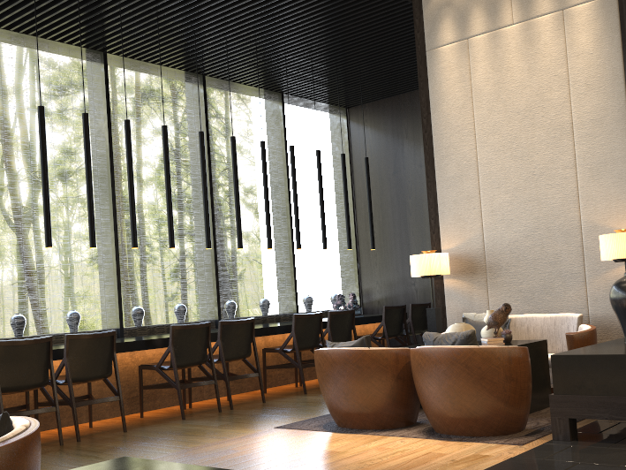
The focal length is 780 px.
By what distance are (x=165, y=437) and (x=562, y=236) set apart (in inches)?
152

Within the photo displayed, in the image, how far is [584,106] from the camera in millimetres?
6933

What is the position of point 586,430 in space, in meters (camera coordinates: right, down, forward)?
(1.74, 1.24, 4.91)

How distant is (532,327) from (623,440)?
7.82ft

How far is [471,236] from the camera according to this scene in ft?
25.0

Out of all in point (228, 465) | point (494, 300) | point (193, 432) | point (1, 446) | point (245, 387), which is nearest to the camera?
point (1, 446)

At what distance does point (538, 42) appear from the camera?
7226 millimetres

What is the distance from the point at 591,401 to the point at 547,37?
385 centimetres

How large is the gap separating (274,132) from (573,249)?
18.1 feet

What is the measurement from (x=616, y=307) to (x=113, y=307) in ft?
18.5

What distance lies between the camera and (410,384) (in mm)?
5486

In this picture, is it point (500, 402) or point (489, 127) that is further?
point (489, 127)

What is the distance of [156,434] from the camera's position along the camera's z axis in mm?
6022

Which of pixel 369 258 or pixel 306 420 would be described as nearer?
pixel 306 420

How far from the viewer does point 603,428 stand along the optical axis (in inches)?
195

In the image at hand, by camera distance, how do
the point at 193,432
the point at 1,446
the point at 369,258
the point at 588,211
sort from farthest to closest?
the point at 369,258, the point at 588,211, the point at 193,432, the point at 1,446

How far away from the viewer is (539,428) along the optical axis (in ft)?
16.8

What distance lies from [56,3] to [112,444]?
169 inches

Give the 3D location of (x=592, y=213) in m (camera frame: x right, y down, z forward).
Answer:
(2.45, -0.19, 6.86)

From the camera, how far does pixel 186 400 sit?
7831mm

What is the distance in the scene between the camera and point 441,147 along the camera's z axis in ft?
25.8

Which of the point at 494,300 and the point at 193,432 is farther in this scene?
the point at 494,300

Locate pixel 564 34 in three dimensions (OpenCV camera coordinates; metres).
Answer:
(2.25, -1.78, 7.07)
